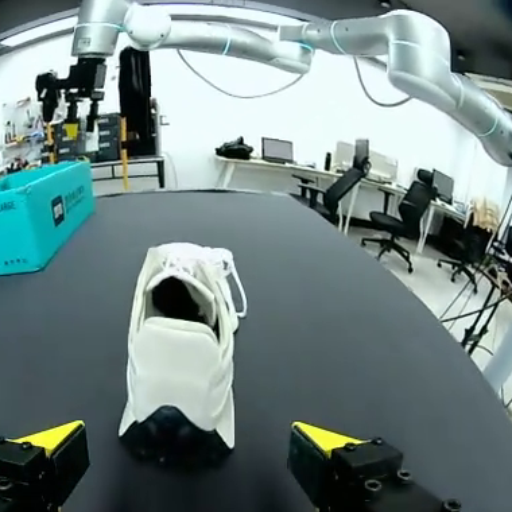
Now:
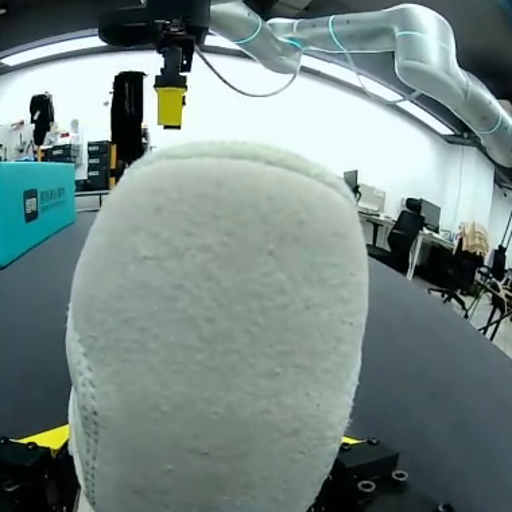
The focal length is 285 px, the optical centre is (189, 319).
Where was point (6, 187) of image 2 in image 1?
[37, 202]
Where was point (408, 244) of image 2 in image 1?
[419, 214]
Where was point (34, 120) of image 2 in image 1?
[41, 98]
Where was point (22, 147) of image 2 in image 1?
[30, 123]
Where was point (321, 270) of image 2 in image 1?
[213, 347]
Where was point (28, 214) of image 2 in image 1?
[57, 219]
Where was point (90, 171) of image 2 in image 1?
[101, 143]
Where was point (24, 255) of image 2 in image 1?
[57, 254]
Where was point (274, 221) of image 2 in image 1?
[196, 335]
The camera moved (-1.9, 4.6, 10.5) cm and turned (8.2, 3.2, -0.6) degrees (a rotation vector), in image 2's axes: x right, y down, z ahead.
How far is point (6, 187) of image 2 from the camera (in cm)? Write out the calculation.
In image 1: (37, 202)
Lens distortion: too large to triangulate
Depth ≈ 31.7 cm
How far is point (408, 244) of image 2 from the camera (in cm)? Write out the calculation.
In image 1: (419, 214)
Lens distortion: too large to triangulate
Depth ≈ 223.4 cm
